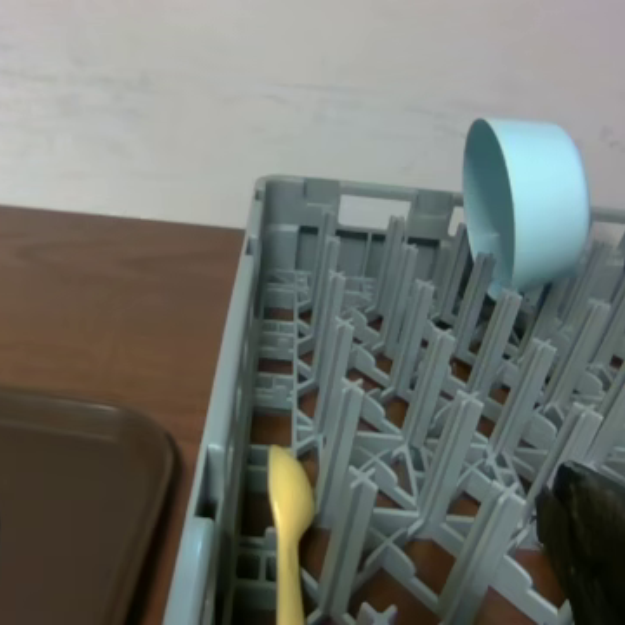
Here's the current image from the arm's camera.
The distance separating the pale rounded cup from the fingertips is 28.2 cm.
